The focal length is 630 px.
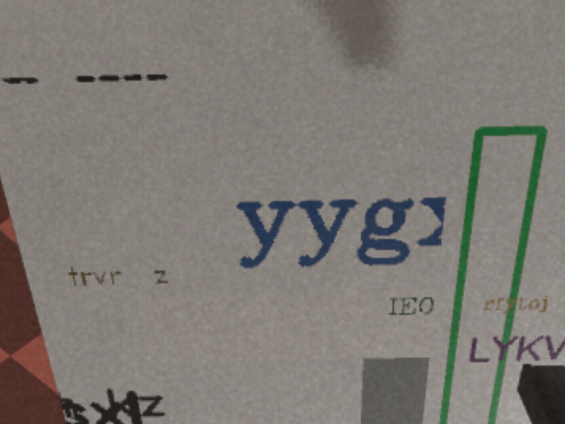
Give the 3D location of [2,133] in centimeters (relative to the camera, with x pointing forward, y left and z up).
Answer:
(12.0, 5.3, 1.5)

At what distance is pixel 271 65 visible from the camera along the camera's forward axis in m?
0.11

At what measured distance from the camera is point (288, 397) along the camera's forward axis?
0.15 metres

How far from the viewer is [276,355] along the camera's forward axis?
0.14 metres

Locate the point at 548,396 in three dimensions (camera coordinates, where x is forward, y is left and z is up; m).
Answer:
(0.102, -0.044, -0.030)

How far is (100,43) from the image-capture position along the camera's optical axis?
0.366 ft

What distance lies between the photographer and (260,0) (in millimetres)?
108

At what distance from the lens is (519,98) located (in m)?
0.12

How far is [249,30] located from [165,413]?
0.308 feet

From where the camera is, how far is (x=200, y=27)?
0.362ft

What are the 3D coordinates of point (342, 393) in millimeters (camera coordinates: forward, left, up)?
(149, -14, -43)

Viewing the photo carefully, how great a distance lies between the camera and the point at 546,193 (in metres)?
0.12

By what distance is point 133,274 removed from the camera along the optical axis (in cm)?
13.4
